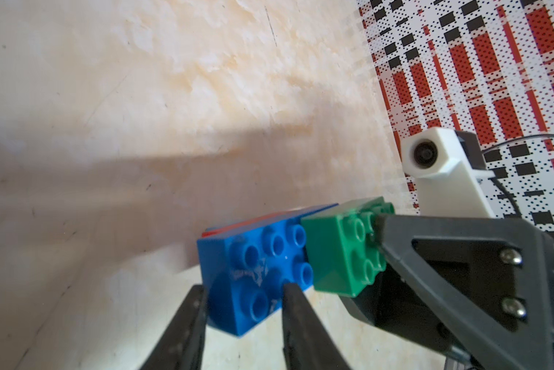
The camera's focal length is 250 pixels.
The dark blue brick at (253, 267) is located 1.3 cm from the end effector's fingertips.
